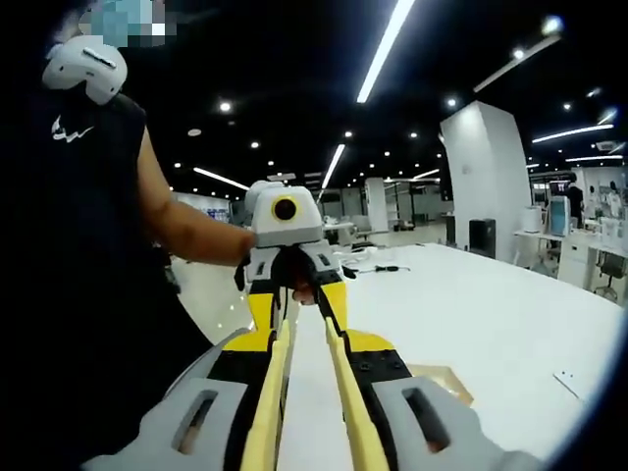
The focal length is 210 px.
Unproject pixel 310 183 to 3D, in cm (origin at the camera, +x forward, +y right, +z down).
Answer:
(589.4, 1.0, -167.4)

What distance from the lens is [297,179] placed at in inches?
230.53

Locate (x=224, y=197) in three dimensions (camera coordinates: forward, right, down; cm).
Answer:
(591.6, -264.6, -131.5)

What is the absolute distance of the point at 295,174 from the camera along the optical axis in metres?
5.799

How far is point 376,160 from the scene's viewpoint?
5202 millimetres

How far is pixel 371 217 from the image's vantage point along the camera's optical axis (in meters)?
5.990

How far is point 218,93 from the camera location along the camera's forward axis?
2.032 meters

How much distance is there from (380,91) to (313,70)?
1.025 metres

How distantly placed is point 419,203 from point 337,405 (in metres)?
6.343

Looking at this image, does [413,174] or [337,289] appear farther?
[413,174]

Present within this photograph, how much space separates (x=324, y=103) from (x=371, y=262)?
100.74 inches

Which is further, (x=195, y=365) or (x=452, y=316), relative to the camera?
(x=452, y=316)

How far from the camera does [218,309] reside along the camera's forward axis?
2865 mm

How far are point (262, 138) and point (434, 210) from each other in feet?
16.277

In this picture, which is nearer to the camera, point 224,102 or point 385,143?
point 224,102

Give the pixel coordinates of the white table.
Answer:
(510, 314)

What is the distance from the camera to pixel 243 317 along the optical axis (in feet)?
8.496

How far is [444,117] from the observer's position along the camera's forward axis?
2.592m
